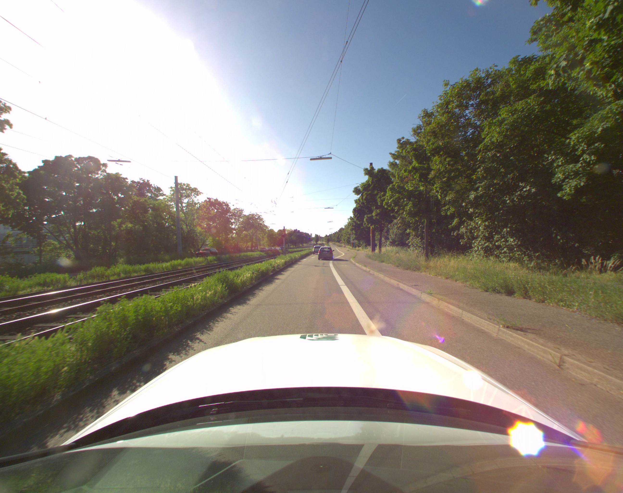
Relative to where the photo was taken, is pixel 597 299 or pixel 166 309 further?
pixel 597 299

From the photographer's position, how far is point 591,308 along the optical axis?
4.47m

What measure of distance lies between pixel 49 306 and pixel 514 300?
11.9 meters

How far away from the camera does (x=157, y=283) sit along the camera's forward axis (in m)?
10.00

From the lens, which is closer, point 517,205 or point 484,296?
point 484,296

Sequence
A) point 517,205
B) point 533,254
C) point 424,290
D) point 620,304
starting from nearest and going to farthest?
point 620,304 < point 424,290 < point 517,205 < point 533,254

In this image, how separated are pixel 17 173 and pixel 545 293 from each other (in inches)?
858

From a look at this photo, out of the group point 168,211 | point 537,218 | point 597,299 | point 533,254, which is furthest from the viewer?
point 168,211

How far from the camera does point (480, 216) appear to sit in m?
12.8

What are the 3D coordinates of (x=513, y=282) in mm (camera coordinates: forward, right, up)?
(6236, 5292, -987)

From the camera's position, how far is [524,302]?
540 centimetres

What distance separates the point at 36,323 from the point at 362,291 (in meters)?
8.12

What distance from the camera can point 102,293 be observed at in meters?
8.39

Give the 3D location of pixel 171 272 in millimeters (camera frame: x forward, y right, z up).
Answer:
(14778, -9146, -1695)

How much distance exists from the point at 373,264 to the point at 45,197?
29101 mm

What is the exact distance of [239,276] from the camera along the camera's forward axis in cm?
828

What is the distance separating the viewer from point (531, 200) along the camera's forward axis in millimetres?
10132

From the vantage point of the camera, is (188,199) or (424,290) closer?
(424,290)

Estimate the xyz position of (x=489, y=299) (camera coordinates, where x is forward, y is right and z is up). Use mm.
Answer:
(5756, 4294, -1329)

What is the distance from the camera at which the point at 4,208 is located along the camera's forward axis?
1319cm

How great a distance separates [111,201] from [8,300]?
892 inches

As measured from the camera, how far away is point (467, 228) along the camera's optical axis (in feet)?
51.4

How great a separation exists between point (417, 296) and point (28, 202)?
2136 centimetres
